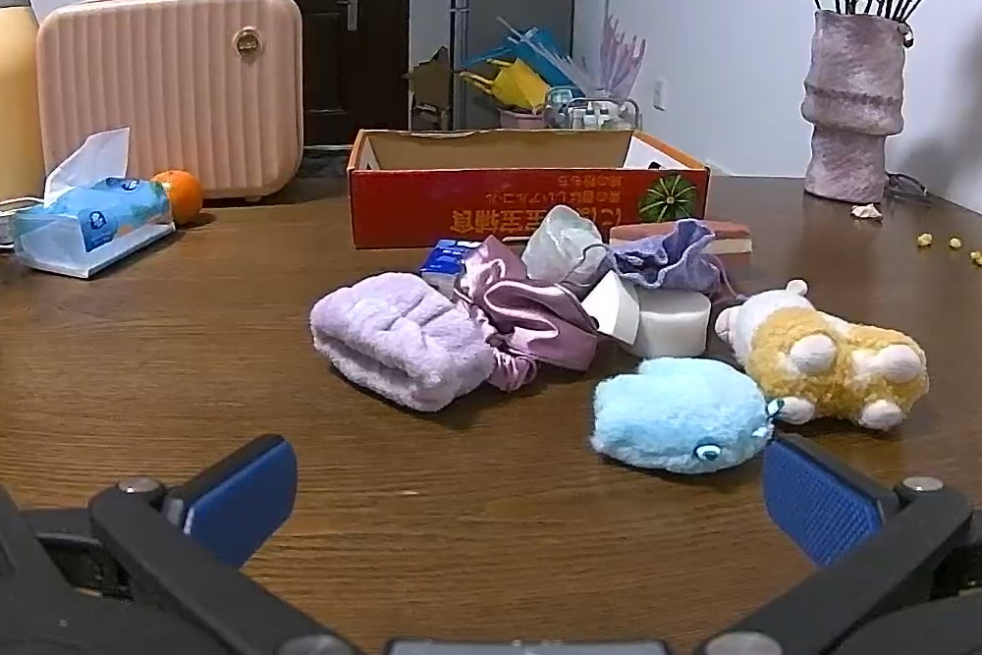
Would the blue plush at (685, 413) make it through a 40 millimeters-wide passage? no
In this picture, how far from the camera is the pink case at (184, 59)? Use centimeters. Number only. 69
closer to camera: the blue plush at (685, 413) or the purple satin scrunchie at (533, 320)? blue plush
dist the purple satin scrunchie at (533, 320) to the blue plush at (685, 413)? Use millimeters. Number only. 117
